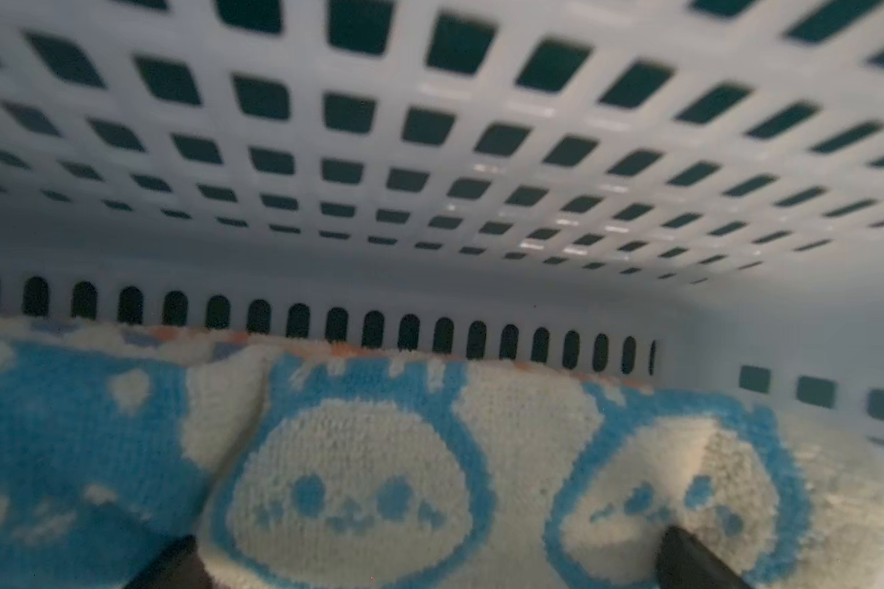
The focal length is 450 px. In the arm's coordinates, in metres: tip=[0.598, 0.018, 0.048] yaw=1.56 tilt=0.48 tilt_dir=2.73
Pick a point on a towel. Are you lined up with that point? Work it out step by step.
Towel: at (418, 503)
Going straight down, the gripper lands at: (428, 527)
Offset right in the image ~ -0.003 m
Offset up in the image ~ 0.008 m
Image right, in the arm's axes = (cos(yaw), sin(yaw)) = (cos(1.56), sin(1.56)) = (0.011, 1.000)
Image up, in the arm's axes = (-sin(yaw), cos(yaw)) = (-1.000, 0.011)
Move = offset right * image right + offset up * image up = -0.003 * (0.011, 1.000) + 0.008 * (-1.000, 0.011) = (-0.008, -0.003) m
Goal = tip + move = (0.598, 0.018) + (-0.008, -0.003) = (0.590, 0.015) m
Distance to move = sqrt((-0.008)**2 + (-0.003)**2) = 0.009 m
Lined up (within 0.02 m)? 0.009 < 0.02, so yes
